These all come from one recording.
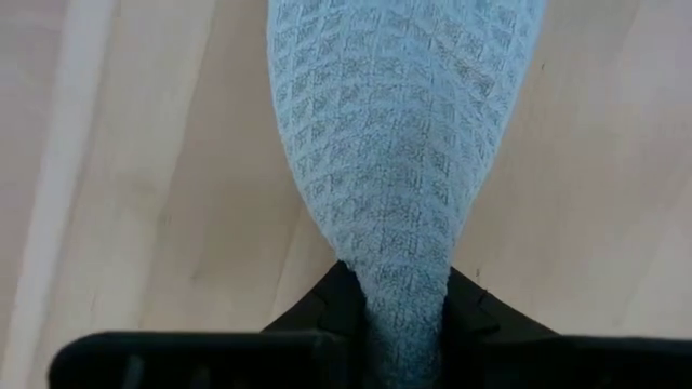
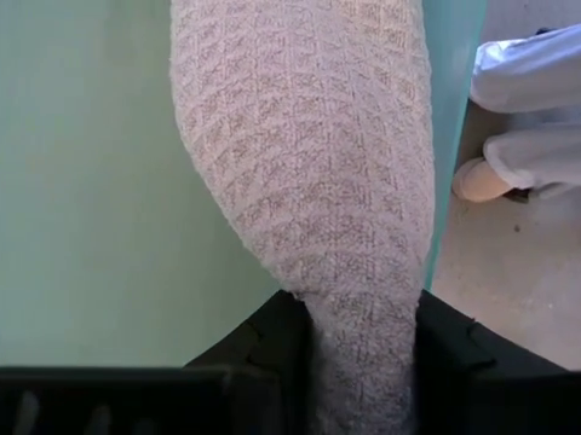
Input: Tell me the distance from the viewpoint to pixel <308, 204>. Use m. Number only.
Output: 0.082
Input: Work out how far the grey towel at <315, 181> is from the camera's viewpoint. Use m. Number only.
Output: 0.083
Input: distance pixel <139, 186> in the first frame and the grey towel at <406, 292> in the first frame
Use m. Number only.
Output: 0.100
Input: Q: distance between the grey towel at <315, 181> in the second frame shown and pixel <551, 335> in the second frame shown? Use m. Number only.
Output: 1.106
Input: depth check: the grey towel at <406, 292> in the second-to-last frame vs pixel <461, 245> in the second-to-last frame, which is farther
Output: pixel <461, 245> in the second-to-last frame
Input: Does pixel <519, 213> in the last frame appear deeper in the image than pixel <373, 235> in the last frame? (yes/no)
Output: Yes.
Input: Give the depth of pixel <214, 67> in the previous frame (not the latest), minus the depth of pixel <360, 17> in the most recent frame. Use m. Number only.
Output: 0.024
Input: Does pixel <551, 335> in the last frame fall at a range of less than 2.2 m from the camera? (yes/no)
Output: Yes.
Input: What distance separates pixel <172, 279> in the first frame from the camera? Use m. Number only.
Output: 0.130
